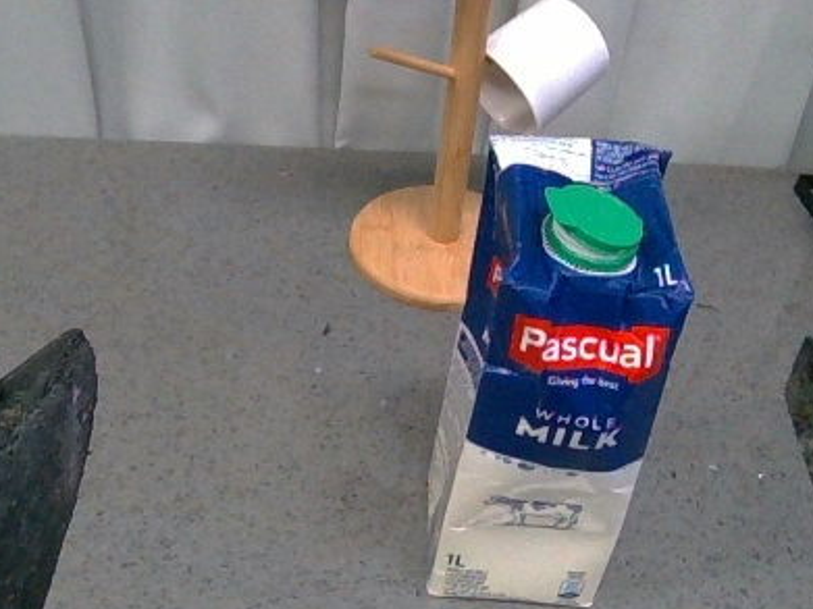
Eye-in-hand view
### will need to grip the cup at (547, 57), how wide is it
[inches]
3.3

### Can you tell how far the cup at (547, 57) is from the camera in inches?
19.8

